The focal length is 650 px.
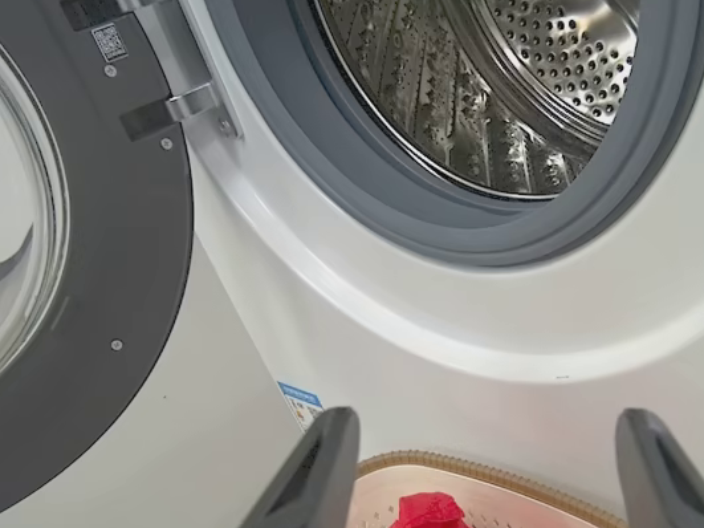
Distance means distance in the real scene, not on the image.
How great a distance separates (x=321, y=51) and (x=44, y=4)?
19.5cm

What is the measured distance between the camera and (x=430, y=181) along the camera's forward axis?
1.820 feet

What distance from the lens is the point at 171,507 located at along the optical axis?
859 mm

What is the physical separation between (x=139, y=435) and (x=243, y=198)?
1.935ft

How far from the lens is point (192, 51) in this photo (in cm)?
55.5

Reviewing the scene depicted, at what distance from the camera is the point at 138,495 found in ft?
2.969

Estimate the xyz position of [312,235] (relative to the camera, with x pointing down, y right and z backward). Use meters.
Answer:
(-0.023, -0.033, -0.582)

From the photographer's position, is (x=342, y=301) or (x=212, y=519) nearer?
(x=342, y=301)

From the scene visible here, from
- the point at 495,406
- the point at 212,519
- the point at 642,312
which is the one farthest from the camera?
the point at 212,519

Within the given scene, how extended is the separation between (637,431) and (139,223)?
51.1 cm

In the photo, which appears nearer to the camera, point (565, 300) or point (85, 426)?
point (565, 300)

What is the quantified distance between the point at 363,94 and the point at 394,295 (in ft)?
0.578

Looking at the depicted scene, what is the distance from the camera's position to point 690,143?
31.1 cm

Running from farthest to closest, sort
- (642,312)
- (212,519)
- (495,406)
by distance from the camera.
(212,519)
(495,406)
(642,312)

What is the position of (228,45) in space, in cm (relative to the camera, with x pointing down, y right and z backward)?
(-15.7, -8.7, -53.3)

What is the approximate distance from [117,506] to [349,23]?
683 millimetres

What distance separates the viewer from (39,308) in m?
0.526

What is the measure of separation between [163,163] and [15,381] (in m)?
0.200

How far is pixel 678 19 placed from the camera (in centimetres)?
28.6

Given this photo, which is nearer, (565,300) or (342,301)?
(565,300)

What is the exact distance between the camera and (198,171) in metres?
0.624

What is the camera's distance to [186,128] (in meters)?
0.585

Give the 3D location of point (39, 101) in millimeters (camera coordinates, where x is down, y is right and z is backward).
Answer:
(-107, -210, -506)
